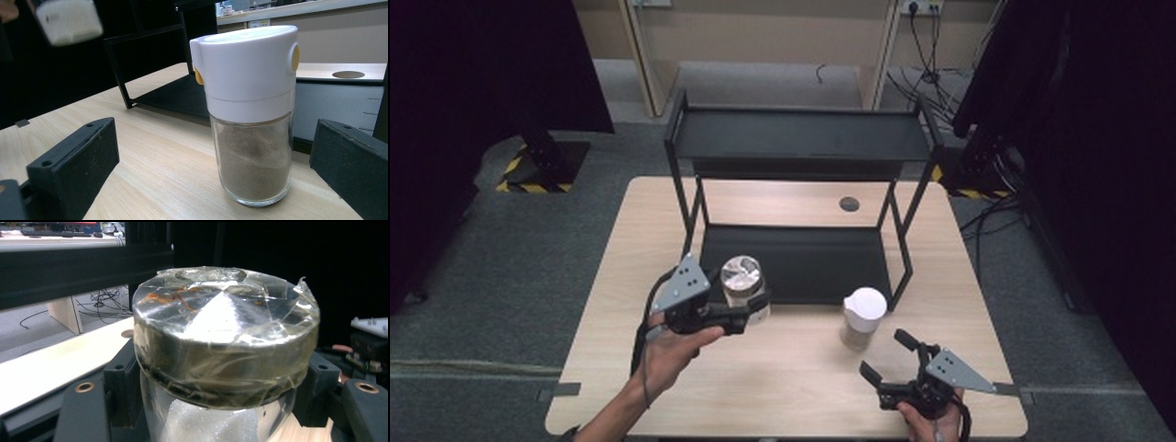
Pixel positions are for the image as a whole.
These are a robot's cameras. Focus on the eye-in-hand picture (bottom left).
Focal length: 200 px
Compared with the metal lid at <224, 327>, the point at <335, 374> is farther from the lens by 0.8 inches.
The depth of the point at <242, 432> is 2.5 inches.
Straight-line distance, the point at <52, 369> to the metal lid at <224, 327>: 17.9 inches.
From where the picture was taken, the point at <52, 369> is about 15.5 inches away.
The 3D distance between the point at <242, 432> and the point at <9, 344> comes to 77.7 inches.
